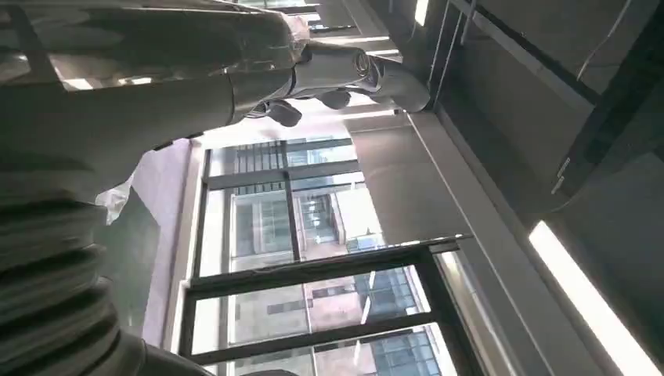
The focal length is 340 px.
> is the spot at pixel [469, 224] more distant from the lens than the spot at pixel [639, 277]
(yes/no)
Yes.
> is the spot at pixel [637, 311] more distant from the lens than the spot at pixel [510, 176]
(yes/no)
No.
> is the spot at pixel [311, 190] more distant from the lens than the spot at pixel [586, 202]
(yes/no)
Yes.
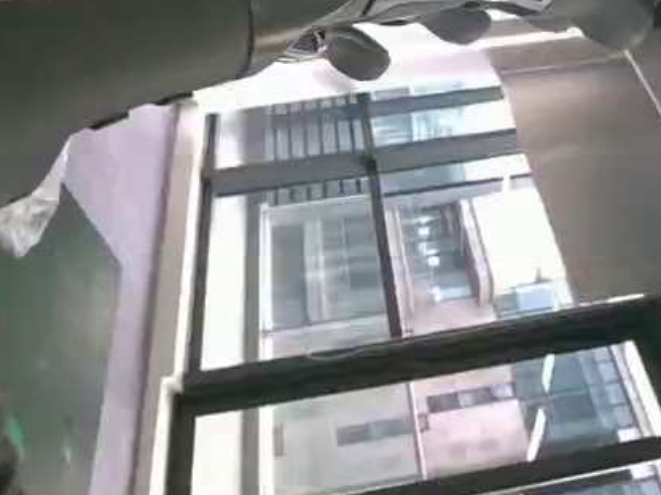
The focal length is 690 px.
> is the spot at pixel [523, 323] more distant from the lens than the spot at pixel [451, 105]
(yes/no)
No.
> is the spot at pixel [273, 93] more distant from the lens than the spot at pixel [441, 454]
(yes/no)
Yes.
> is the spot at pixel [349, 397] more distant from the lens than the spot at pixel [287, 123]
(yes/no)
No.
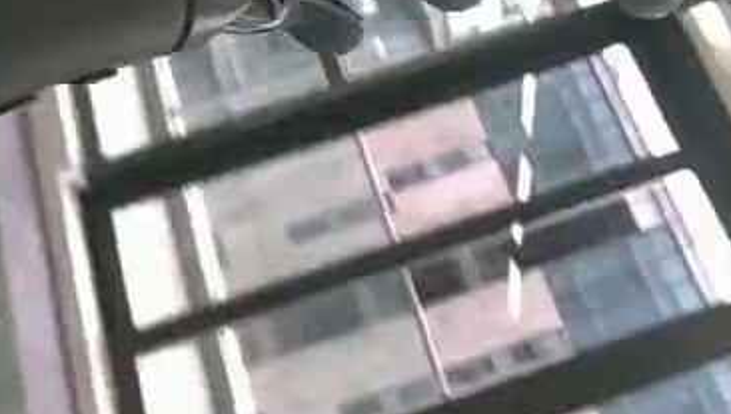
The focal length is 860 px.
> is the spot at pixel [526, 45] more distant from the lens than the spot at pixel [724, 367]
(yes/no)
Yes.
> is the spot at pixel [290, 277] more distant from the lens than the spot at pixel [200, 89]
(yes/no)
No.
